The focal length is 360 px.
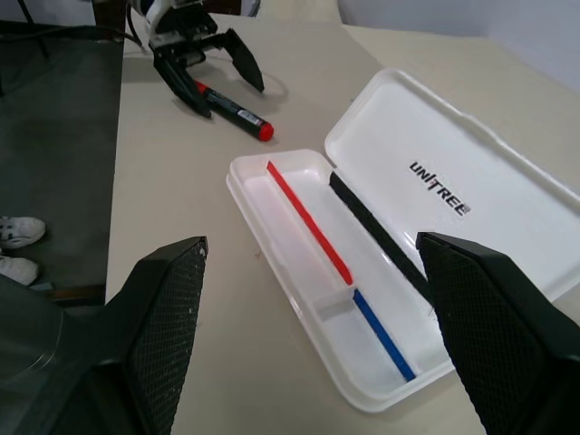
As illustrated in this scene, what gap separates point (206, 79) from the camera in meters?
0.43

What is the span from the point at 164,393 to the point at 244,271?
0.584ft

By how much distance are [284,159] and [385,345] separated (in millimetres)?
170

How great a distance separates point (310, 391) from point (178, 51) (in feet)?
1.11

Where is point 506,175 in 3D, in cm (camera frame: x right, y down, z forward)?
(14.0, -2.6, 22.5)

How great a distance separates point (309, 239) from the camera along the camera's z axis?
265mm

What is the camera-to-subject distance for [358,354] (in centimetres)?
20.3

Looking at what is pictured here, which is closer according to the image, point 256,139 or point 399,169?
point 399,169

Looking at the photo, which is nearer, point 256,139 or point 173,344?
point 173,344

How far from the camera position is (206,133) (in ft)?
1.15

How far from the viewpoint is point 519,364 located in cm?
6.1

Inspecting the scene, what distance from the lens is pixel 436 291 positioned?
0.303 ft

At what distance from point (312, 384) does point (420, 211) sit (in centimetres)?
14.4

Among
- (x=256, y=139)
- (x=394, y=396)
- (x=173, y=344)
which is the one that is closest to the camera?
(x=173, y=344)

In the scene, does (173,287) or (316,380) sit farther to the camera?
(316,380)

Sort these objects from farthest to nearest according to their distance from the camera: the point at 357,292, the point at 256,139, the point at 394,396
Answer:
the point at 256,139 → the point at 357,292 → the point at 394,396

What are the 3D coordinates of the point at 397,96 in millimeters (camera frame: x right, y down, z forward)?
(89, -95, 283)

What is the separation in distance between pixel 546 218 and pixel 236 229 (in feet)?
0.66

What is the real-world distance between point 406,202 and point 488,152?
64mm

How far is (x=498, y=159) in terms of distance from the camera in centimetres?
22.8

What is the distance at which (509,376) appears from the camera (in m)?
0.06

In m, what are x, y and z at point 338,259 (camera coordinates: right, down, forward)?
(0.037, 0.030, 0.246)

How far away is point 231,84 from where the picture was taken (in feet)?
1.40
